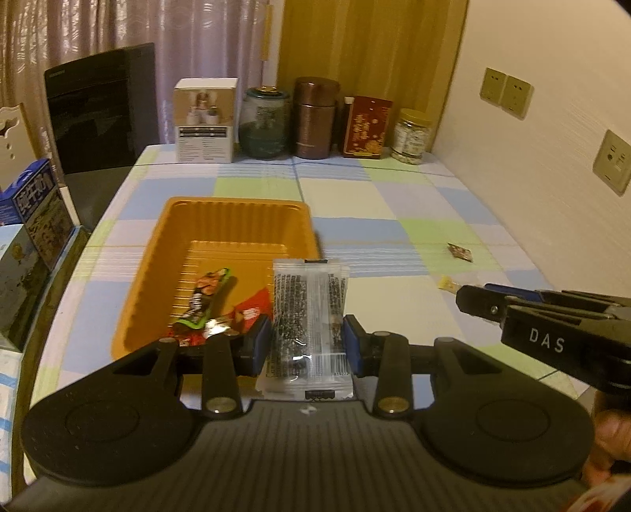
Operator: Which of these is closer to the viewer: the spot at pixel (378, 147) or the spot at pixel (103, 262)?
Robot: spot at pixel (103, 262)
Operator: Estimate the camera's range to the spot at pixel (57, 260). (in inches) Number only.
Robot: 26.7
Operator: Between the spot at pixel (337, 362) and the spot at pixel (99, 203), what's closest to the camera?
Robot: spot at pixel (337, 362)
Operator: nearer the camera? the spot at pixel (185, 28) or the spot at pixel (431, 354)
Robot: spot at pixel (431, 354)
